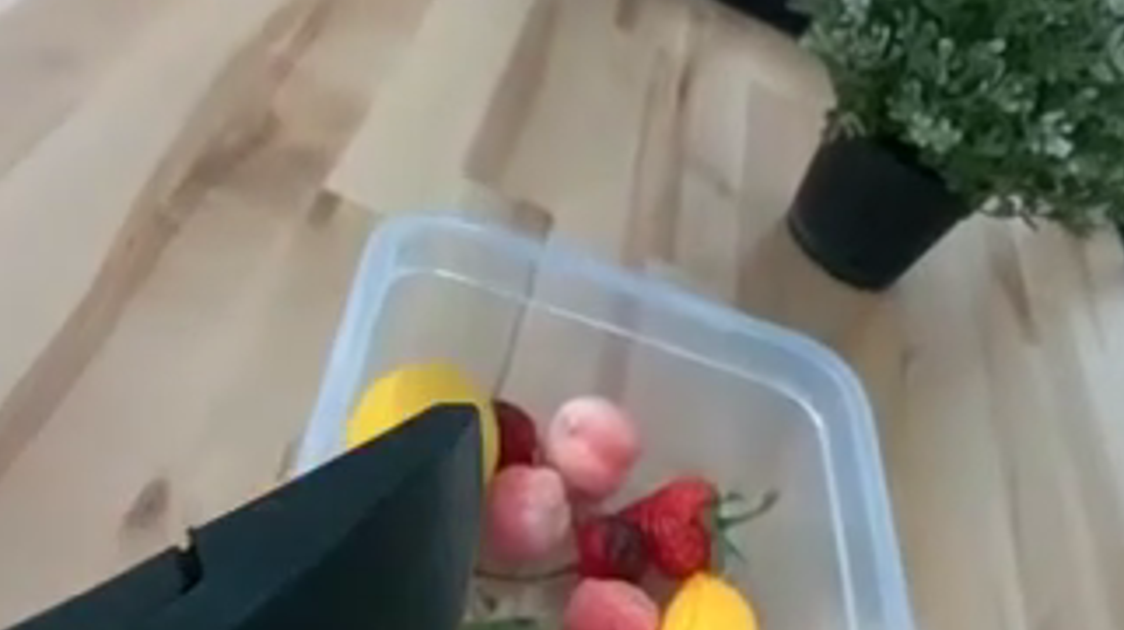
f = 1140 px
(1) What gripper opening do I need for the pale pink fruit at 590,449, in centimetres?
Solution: roughly 3.0cm
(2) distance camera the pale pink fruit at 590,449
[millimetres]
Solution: It's 368mm away.
